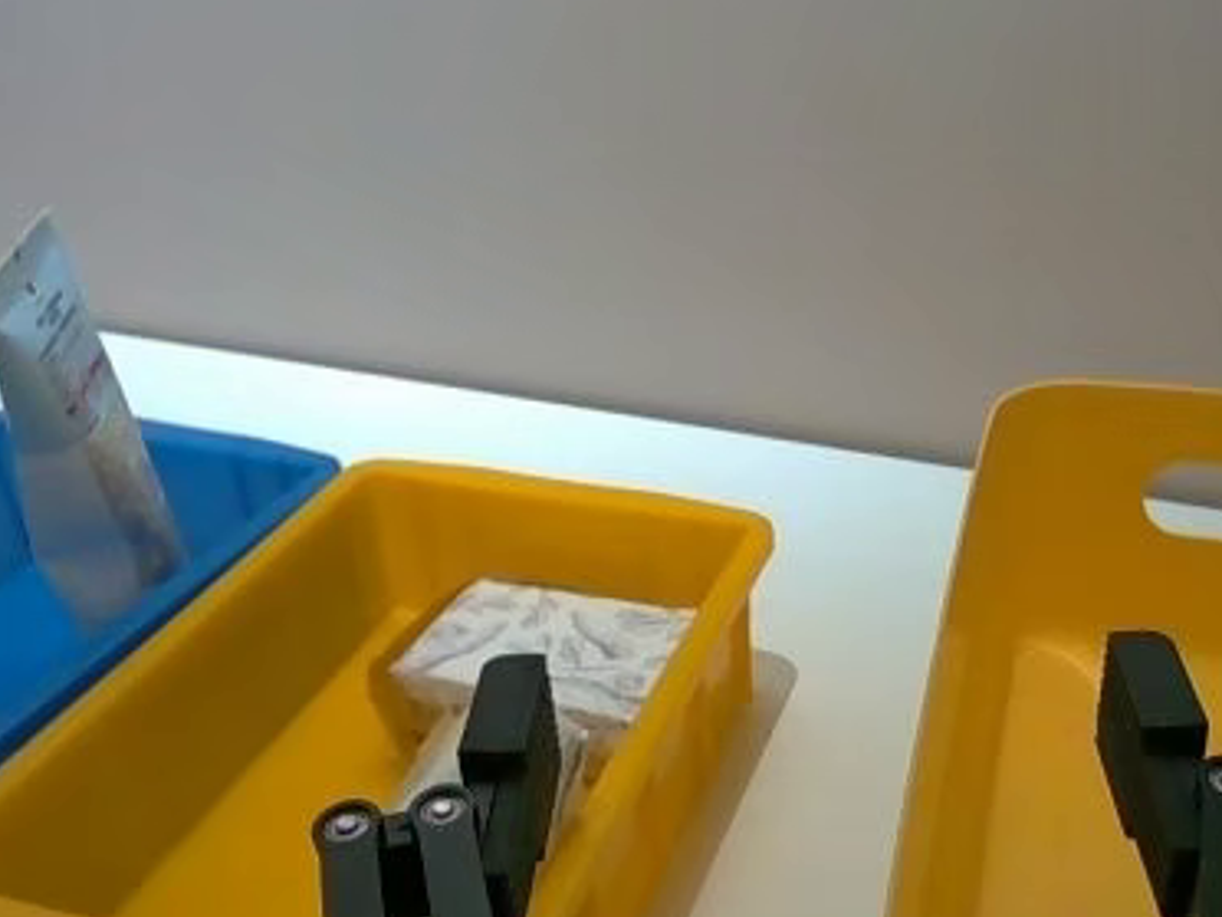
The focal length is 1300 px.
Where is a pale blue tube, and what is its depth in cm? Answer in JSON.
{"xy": [70, 412], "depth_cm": 43.6}
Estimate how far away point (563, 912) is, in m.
0.316
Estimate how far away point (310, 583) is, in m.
0.471
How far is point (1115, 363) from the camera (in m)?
0.570
